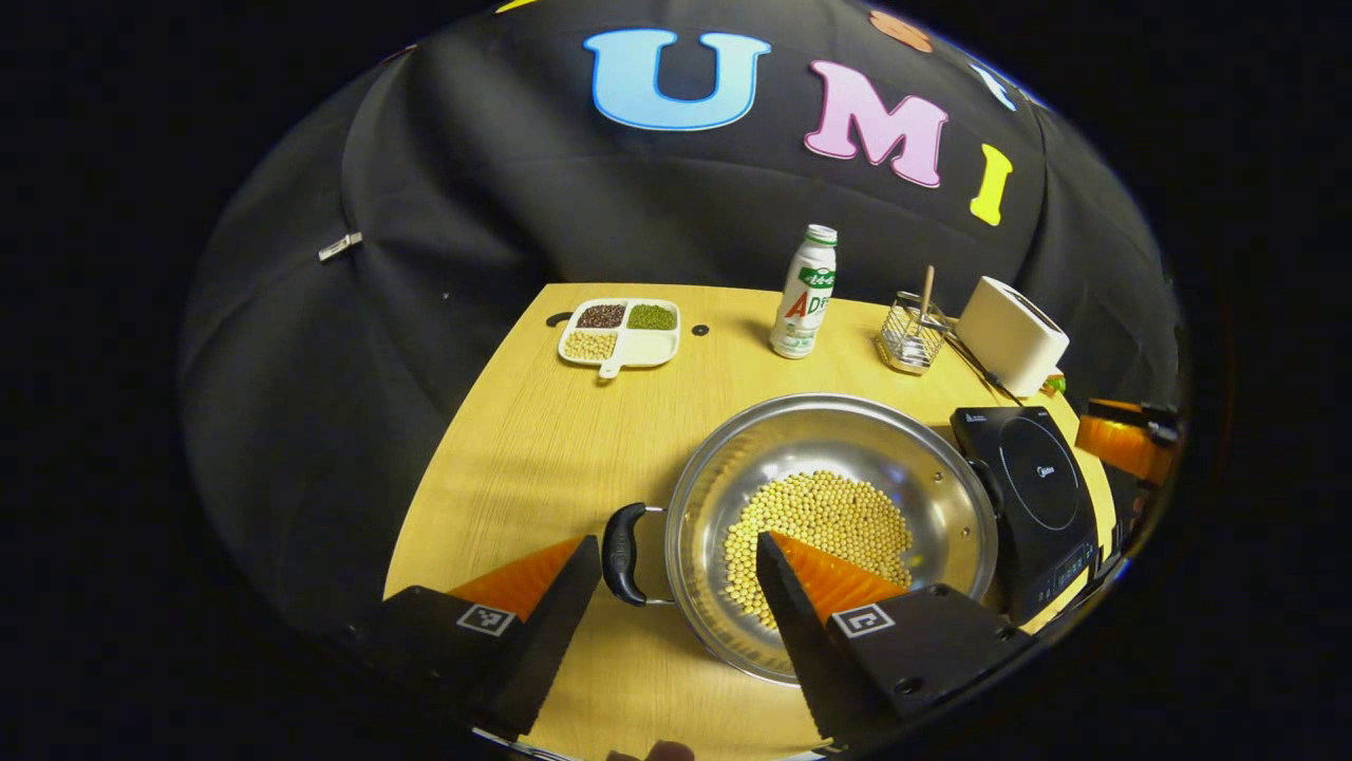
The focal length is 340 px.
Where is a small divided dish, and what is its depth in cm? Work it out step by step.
Pixel: (645, 345)
Opposite edges: (560, 338), (678, 338)
Apparent size = 678 − 560 = 118 px
Physical size ≈ 16.2 cm
Depth = focal length × physical size ÷ apparent size = 340 × 16.2 ÷ 118 = 46.7 cm
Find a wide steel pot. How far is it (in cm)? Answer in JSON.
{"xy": [842, 434], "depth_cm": 29.7}
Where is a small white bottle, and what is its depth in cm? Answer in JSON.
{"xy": [809, 281], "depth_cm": 36.8}
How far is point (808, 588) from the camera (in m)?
0.092
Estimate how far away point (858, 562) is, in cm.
22.5
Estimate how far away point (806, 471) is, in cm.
30.3
